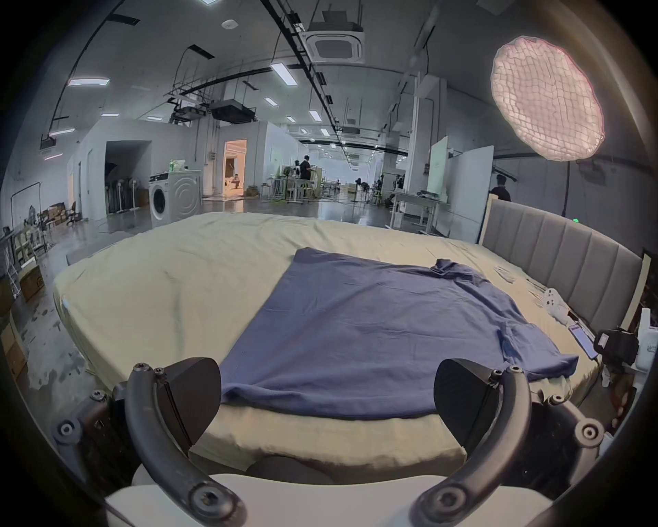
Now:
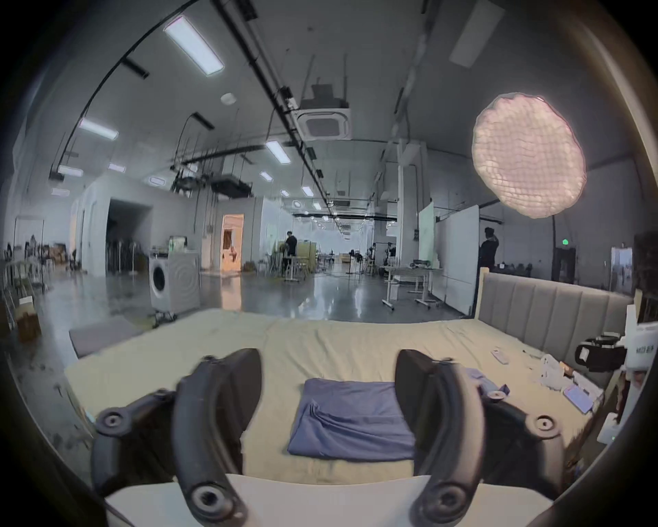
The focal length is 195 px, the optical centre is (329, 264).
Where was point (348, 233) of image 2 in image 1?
[355, 164]
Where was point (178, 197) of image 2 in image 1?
[177, 128]
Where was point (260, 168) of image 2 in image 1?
[264, 94]
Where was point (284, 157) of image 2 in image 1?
[291, 80]
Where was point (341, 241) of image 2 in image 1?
[348, 171]
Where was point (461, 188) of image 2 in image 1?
[478, 135]
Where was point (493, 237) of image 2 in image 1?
[504, 186]
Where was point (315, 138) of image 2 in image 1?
[324, 60]
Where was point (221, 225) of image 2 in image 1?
[223, 152]
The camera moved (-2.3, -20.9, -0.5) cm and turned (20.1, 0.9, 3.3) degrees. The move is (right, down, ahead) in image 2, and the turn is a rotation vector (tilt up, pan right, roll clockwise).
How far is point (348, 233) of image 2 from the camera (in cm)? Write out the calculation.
In image 1: (355, 164)
Lens distortion: too large to triangulate
Depth ≈ 791.8 cm
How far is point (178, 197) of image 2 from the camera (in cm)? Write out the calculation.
In image 1: (177, 128)
Lens distortion: too large to triangulate
Depth ≈ 582.8 cm
